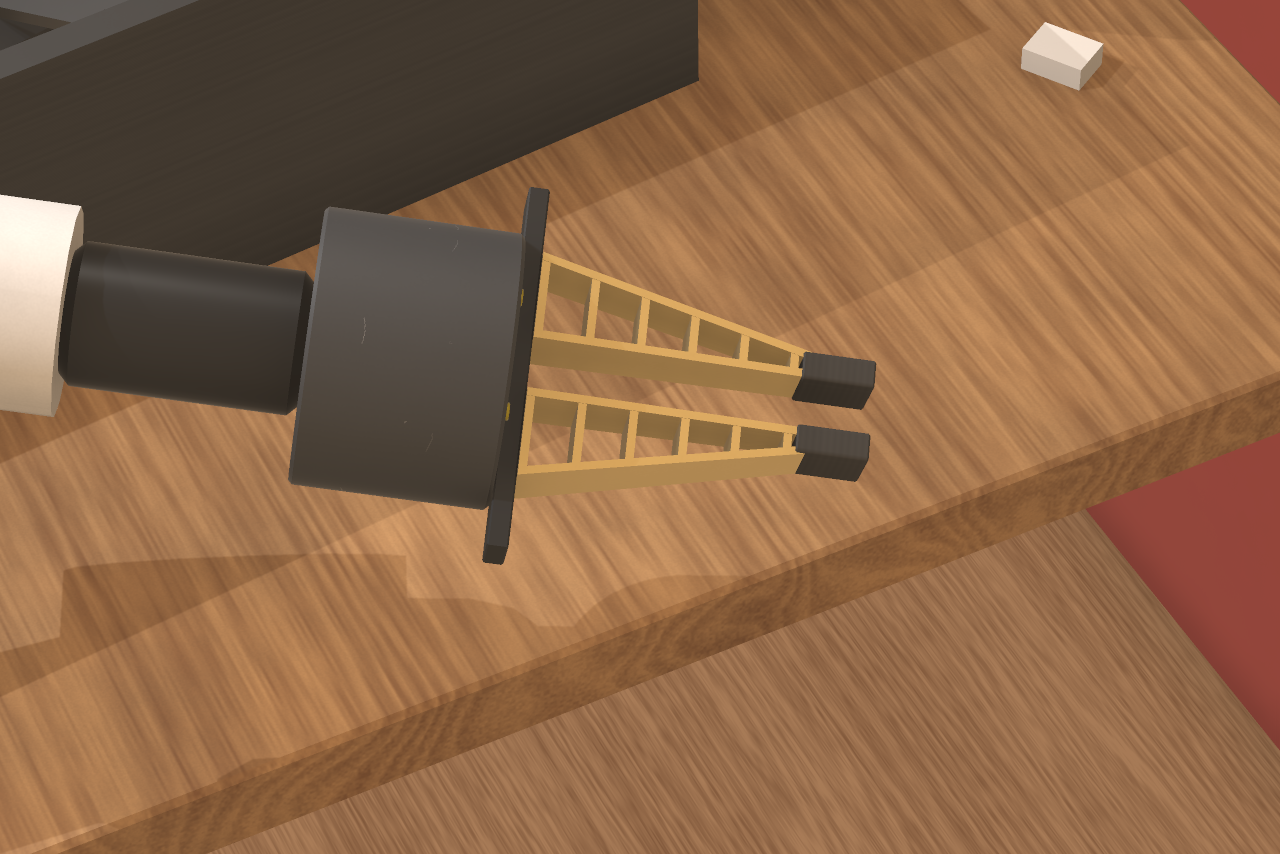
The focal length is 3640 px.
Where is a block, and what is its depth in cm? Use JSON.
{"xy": [1062, 56], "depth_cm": 128.4}
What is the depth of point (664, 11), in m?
1.261
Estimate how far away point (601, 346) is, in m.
1.011
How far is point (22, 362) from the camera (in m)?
0.980
